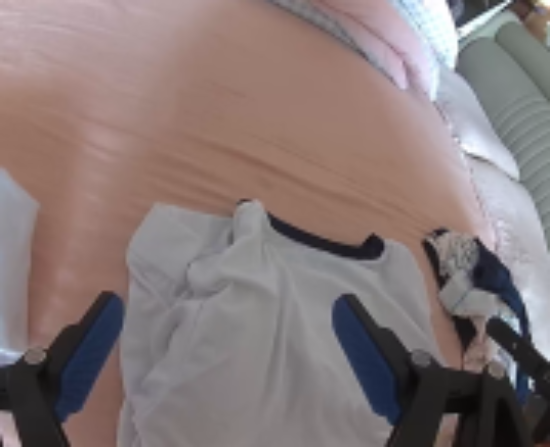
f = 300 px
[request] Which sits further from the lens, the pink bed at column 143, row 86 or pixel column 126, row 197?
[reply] pink bed at column 143, row 86
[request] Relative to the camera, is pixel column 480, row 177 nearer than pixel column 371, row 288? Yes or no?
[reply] no
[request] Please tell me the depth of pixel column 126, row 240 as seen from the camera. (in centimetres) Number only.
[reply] 21.6
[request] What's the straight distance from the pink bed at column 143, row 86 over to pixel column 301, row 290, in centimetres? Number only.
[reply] 28.1
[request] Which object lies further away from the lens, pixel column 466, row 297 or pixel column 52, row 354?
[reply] pixel column 466, row 297
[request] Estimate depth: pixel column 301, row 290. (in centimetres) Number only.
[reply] 25.0
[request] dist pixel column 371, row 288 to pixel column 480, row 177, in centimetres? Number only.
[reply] 67.9
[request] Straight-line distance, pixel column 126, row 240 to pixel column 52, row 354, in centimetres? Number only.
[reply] 16.7
